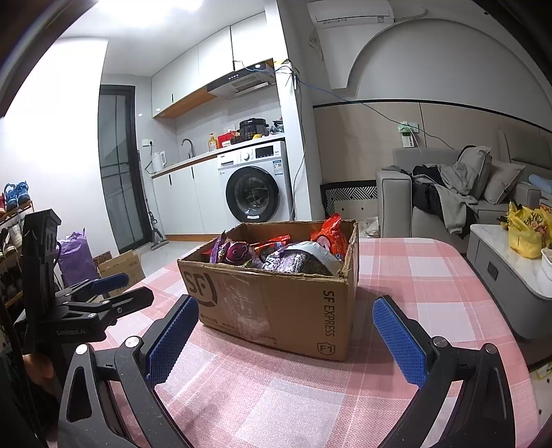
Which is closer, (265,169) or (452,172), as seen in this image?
(452,172)

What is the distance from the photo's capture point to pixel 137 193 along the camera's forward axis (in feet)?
8.165

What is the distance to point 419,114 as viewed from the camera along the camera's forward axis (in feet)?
5.451

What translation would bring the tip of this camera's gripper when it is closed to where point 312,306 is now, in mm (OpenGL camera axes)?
(25, -27, -63)

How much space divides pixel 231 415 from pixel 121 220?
3117mm

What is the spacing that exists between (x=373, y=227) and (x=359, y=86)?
5.313 feet

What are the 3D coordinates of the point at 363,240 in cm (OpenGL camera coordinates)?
(21.1, -0.4, -54.9)

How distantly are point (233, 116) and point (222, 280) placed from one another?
2730 mm

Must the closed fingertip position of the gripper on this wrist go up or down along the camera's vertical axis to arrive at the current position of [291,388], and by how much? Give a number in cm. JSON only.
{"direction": "down", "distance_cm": 12.4}

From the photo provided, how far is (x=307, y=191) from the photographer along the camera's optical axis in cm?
197.1

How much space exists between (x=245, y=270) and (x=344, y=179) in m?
2.265

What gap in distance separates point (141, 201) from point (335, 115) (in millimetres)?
2844

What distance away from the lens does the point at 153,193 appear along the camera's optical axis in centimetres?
268.6

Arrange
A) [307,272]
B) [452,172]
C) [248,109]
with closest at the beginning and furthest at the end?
[307,272] < [452,172] < [248,109]

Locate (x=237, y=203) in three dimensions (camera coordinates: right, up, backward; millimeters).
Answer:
(-469, 348, -2061)

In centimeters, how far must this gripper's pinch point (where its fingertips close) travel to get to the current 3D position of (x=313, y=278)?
5.7

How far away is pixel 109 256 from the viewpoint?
4.690 ft

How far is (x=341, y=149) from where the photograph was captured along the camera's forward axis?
214.3 cm

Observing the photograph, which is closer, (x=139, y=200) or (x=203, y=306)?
(x=203, y=306)

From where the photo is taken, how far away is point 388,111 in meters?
1.789

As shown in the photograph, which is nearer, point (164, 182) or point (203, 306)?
point (203, 306)

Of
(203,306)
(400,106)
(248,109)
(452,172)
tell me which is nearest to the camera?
(203,306)

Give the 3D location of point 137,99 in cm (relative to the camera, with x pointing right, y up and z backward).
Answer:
(-222.6, 209.9, -208.7)

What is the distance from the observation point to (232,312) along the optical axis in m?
0.249

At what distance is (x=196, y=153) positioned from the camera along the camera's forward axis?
2.755 meters

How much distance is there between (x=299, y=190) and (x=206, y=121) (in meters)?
1.809

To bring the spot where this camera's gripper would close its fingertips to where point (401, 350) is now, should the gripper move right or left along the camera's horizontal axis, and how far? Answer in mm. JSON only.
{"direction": "right", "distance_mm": 49}
